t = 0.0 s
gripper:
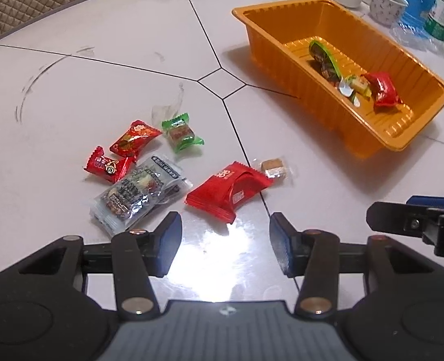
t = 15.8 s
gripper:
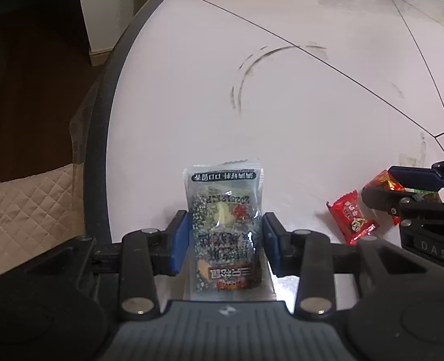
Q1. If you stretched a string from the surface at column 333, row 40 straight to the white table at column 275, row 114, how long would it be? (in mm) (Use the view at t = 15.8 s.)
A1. roughly 171mm

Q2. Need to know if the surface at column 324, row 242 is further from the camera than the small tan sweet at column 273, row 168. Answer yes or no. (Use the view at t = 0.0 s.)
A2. no

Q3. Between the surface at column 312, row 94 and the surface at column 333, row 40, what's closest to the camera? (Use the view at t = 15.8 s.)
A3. the surface at column 312, row 94

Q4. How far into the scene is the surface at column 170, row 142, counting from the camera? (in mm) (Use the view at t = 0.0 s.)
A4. roughly 310mm

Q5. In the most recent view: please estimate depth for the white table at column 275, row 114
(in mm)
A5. roughly 278mm

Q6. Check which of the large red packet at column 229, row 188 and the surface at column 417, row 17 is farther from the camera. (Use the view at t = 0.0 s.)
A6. the surface at column 417, row 17

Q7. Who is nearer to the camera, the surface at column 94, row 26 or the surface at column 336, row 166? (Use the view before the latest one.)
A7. the surface at column 336, row 166

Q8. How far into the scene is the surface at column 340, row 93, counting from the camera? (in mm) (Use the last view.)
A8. roughly 301mm

